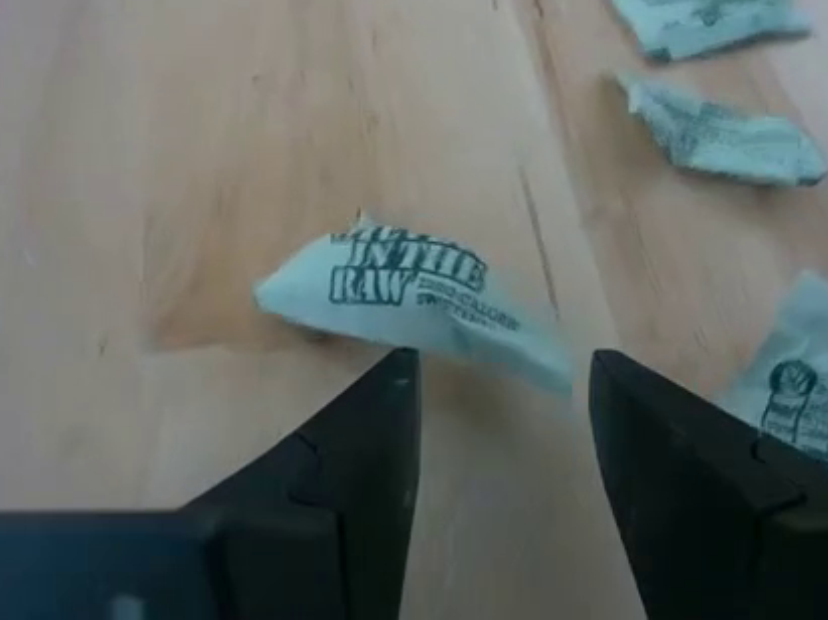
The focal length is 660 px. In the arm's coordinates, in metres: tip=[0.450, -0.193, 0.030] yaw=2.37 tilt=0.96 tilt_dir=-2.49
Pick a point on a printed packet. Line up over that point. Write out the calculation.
Printed packet: pixel (411, 278)
Where the gripper would land: (509, 377)
Offset right in the picture ~ -0.018 m
Offset up in the picture ~ 0.012 m
Picture right, in the arm's axes = (cos(yaw), sin(yaw)) = (cos(2.37), sin(2.37)) = (-0.717, 0.697)
Picture up, in the arm's axes = (-sin(yaw), cos(yaw)) = (-0.697, -0.717)
Move = offset right * picture right + offset up * picture up = -0.018 * (-0.717, 0.697) + 0.012 * (-0.697, -0.717) = (0.005, -0.021) m
Goal = tip + move = (0.450, -0.193) + (0.005, -0.021) = (0.455, -0.214) m
Length of the move = sqrt(0.005**2 + (-0.021)**2) = 0.022 m
Lined up before moving (within 0.02 m)? 0.022 >= 0.02, so no
